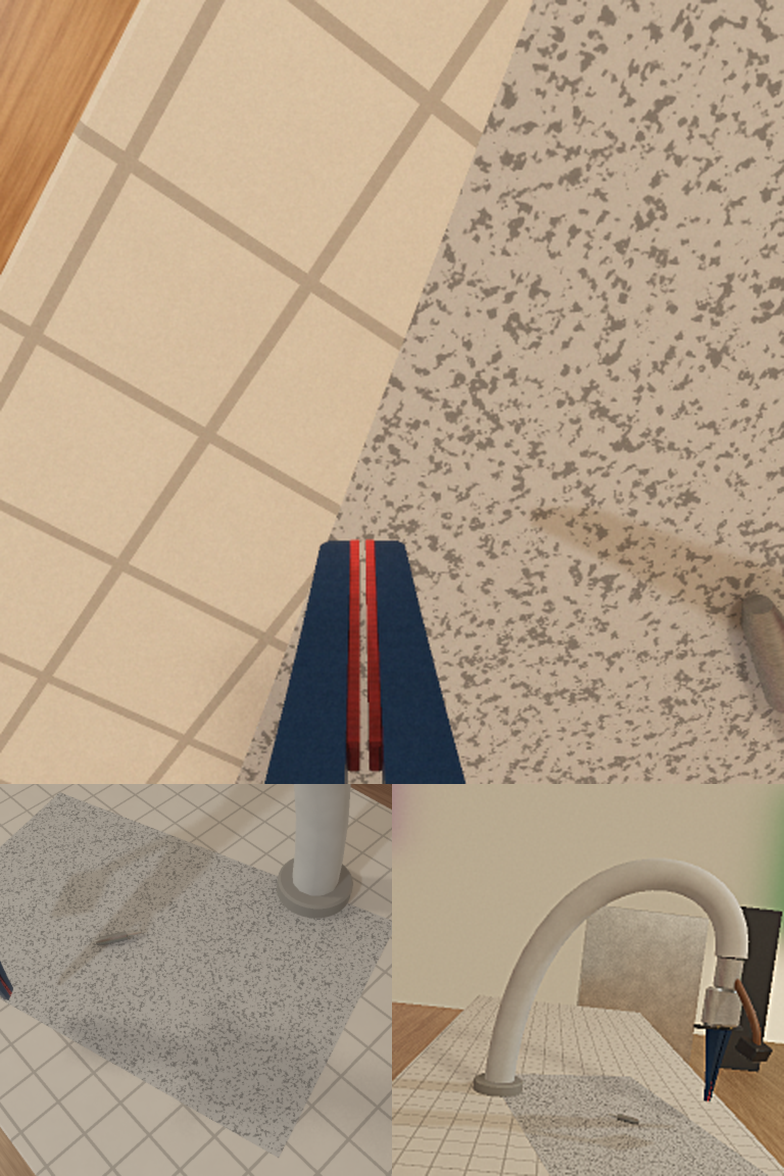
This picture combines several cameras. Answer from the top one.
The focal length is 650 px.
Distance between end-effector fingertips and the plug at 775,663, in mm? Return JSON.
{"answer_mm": 134}
